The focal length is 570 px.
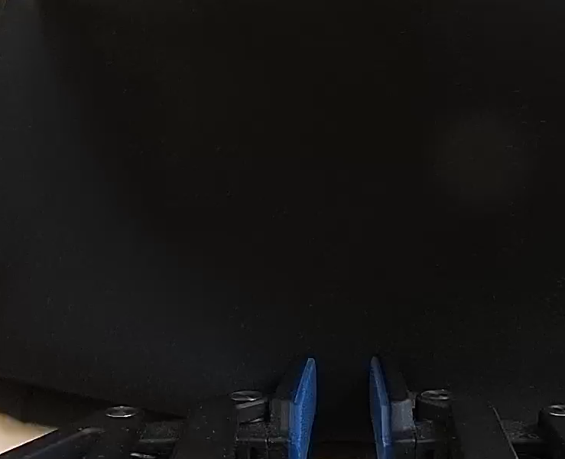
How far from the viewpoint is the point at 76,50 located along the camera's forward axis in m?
0.16

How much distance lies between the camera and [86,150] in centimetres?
15.5

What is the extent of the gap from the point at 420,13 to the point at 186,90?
6.6 centimetres

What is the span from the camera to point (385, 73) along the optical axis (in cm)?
14.1

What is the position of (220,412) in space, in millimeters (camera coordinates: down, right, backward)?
(32, -11, -95)

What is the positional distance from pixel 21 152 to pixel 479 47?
133 mm

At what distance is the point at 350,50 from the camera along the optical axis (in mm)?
143

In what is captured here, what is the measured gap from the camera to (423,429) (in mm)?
95

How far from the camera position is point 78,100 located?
159mm

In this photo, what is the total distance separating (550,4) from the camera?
0.13m

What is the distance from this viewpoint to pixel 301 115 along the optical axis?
0.475 ft

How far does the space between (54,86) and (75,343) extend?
3.01 inches

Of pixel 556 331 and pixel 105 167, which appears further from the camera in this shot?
pixel 105 167

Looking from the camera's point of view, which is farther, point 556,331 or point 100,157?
point 100,157

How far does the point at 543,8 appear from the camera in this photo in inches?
5.18

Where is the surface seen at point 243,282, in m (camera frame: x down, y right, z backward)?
(0.013, -0.010, -0.144)

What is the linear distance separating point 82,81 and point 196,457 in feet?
0.40

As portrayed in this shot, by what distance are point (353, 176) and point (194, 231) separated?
0.142 feet

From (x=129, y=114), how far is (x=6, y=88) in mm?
46

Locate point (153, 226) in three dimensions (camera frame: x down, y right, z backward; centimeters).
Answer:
(-0.1, -3.5, -14.9)
